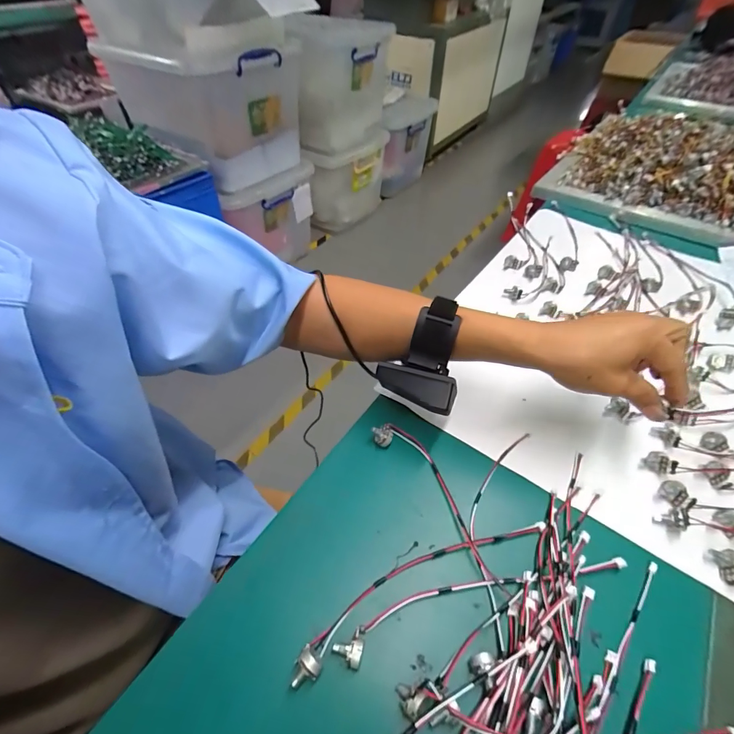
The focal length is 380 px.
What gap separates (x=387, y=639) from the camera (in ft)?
0.868

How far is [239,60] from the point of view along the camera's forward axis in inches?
43.29

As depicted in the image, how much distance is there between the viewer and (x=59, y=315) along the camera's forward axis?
185 millimetres

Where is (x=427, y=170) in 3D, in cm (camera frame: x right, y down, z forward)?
(38.1, -124.8, 239.8)

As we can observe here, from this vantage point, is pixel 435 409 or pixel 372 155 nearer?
pixel 435 409

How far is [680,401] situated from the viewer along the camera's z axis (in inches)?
11.66

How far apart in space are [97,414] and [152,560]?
144 mm

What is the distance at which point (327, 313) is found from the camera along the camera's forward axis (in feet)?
1.089

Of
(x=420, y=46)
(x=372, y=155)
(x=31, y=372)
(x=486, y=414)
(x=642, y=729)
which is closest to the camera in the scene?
(x=31, y=372)

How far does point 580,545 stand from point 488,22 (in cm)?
258.9

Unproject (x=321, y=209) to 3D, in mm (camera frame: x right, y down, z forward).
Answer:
(-222, -772, 1857)

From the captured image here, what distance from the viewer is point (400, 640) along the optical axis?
26.4 centimetres

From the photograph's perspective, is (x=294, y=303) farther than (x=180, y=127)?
No

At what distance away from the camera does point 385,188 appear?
213.9 cm

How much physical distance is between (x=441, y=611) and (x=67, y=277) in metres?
0.311

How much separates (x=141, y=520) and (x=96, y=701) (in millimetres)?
162

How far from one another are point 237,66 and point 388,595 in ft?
4.619

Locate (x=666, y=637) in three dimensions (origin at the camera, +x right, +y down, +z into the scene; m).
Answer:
(0.208, 0.188, 0.262)

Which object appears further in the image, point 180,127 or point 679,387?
point 180,127

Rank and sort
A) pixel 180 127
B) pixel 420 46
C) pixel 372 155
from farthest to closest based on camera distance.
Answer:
pixel 420 46 → pixel 372 155 → pixel 180 127

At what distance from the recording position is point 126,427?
24.5 cm

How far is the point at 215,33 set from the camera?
1062 millimetres

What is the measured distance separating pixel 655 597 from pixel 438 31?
2632 mm
